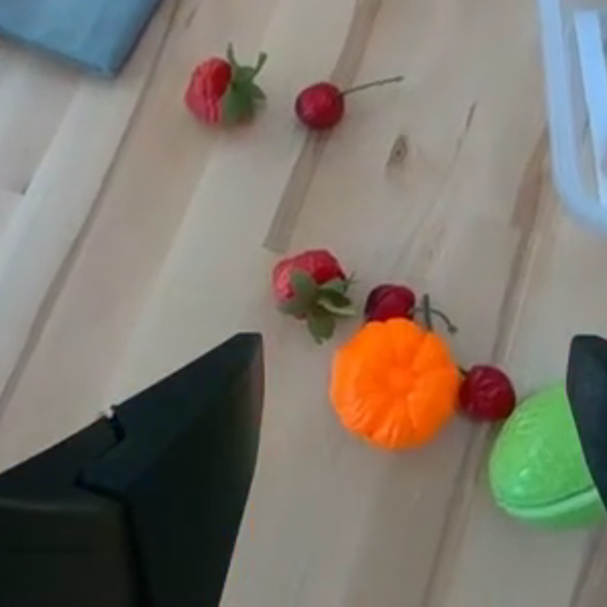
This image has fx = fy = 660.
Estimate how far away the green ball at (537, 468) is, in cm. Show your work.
Real size ≈ 4.6 cm
Edge pixels: (518, 405), (556, 527)
Size in pixels = sqrt((556 - 518)^2 + (527 - 405)^2) = 128 px
Distance from the camera = focal length * real size / size in pixels = 660 * 4.6 / 128 = 23.7 cm
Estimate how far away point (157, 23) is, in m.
0.366
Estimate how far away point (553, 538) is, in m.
0.270
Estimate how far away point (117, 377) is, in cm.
30.9
